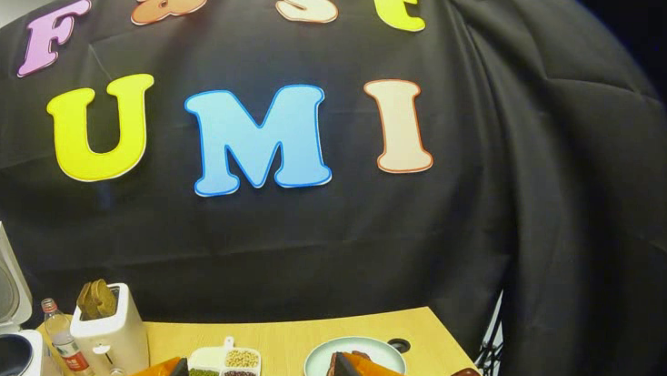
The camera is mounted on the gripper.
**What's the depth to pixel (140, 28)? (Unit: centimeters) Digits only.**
60.0

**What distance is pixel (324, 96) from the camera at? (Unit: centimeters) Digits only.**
75.9

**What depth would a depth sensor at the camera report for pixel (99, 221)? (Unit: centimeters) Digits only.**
58.6

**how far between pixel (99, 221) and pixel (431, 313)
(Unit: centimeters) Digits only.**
93.5

